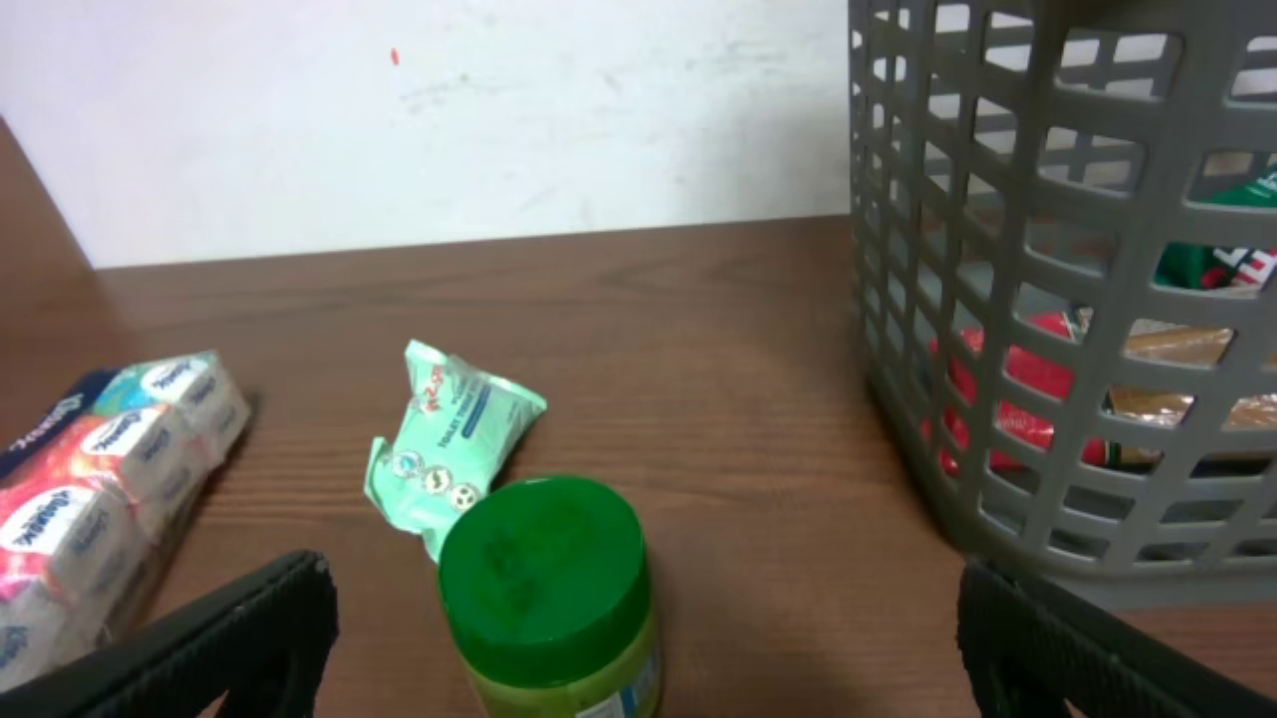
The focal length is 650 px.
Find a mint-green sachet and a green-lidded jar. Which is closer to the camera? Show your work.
Mint-green sachet: pixel (471, 411), depth ≈ 33.7 cm
Green-lidded jar: pixel (543, 561), depth ≈ 20.3 cm
Compare the depths: 20.3 < 33.7
Closer: green-lidded jar
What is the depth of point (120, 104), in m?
0.554
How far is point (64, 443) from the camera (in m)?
0.313
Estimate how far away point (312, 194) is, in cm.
59.9
